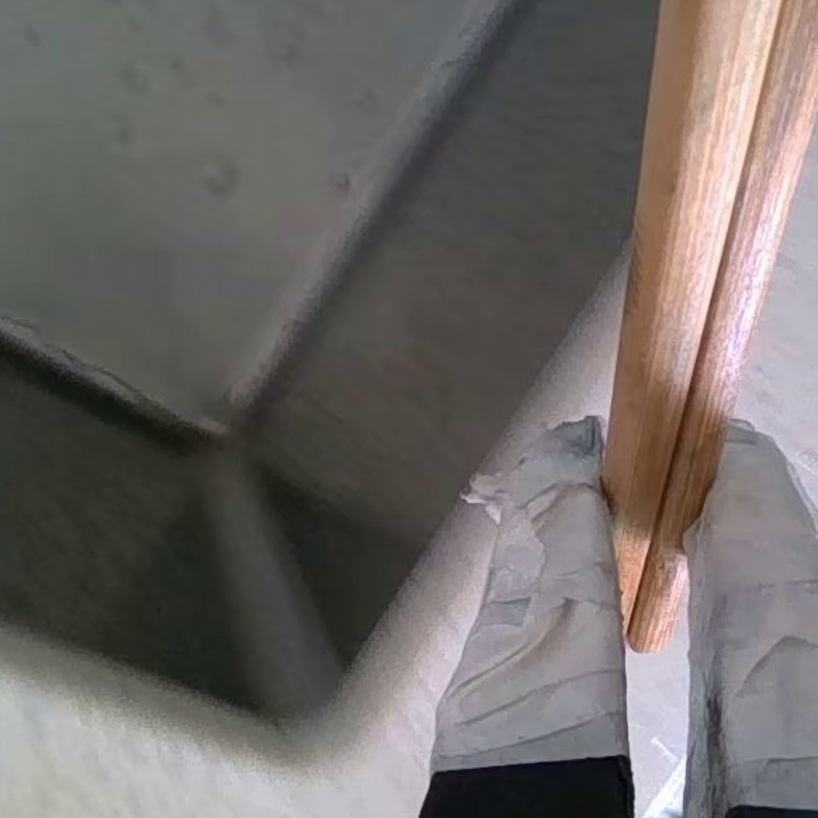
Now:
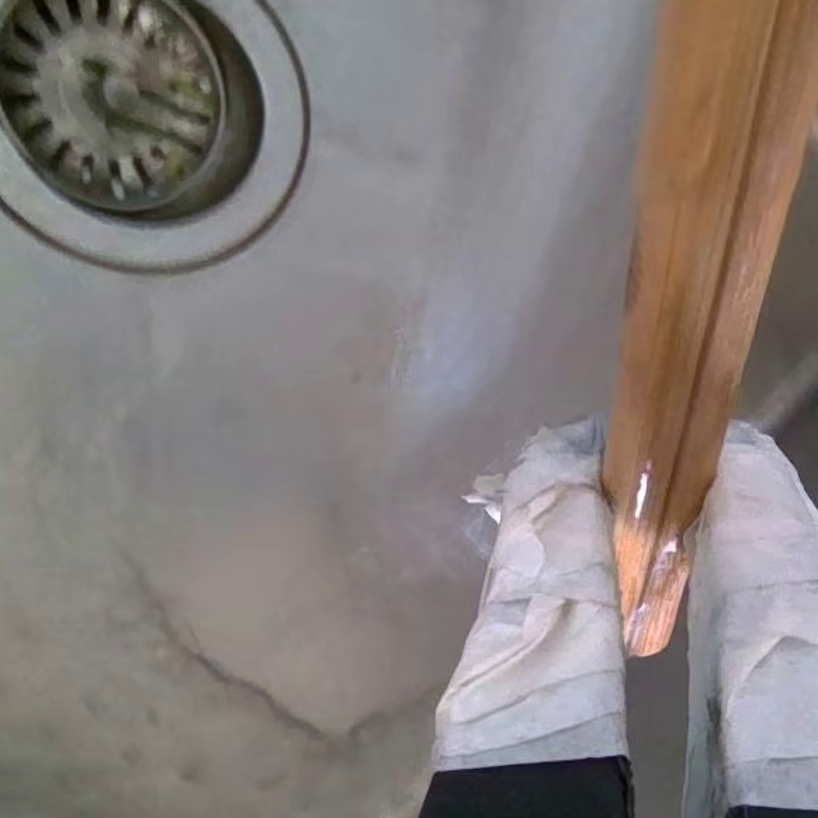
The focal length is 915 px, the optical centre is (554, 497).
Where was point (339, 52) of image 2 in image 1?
out of view
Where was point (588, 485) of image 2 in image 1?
moved
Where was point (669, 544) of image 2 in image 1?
moved
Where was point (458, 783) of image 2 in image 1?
on the gripper
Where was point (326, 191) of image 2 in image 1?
out of view
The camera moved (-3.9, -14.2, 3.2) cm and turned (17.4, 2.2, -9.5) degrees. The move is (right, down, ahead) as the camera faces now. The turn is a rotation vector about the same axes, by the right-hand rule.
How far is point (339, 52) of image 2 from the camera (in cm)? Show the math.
Match in image 1: out of view, so can't triangulate
Depth ~ 33.1 cm
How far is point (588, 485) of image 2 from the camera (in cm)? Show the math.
Match in image 1: it moved, so can't triangulate
Depth ~ 11.4 cm
